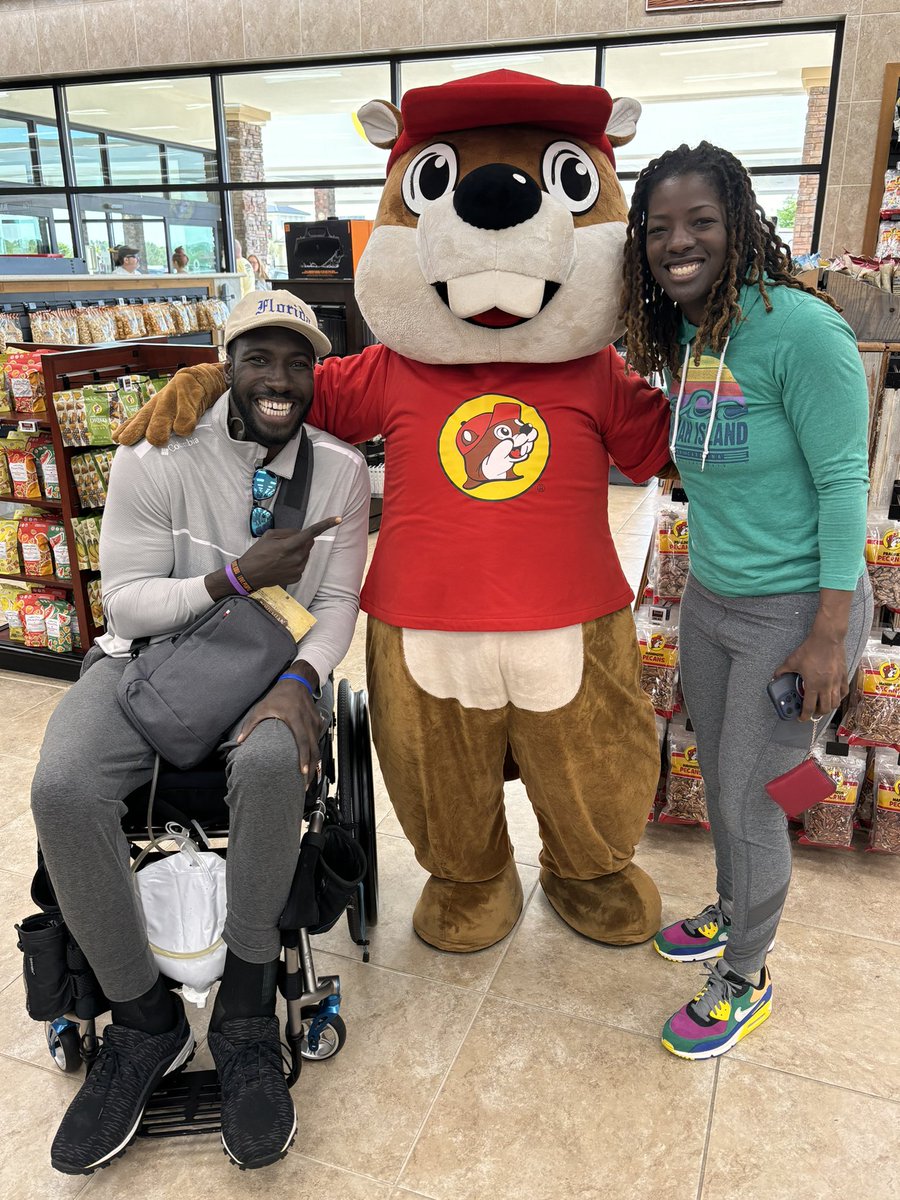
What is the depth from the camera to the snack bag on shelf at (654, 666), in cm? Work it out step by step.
Edges: (656, 622), (665, 717)
True size across the line of sight ≈ 25.6 cm
Apparent size = √((665 − 656)² + (717 − 622)²) = 95 px
Focal length ≈ 920 px
Distance = focal length × true size / apparent size = 920 × 25.6 / 95 = 247.9 cm
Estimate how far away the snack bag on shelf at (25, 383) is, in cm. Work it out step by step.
Edges: (22, 350), (28, 416)
True size across the line of sight ≈ 24.8 cm
Apparent size = √((28 − 22)² + (416 − 350)²) = 66 px
Distance = focal length × true size / apparent size = 920 × 24.8 / 66 = 345.7 cm
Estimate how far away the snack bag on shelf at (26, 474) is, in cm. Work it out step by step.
Edges: (19, 448), (28, 500)
True size across the line of sight ≈ 20.2 cm
Apparent size = √((28 − 19)² + (500 − 448)²) = 53 px
Distance = focal length × true size / apparent size = 920 × 20.2 / 53 = 350.6 cm
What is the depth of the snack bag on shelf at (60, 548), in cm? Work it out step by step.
Edges: (55, 523), (65, 580)
True size across the line of sight ≈ 22.6 cm
Apparent size = √((65 − 55)² + (580 − 523)²) = 58 px
Distance = focal length × true size / apparent size = 920 × 22.6 / 58 = 358.5 cm
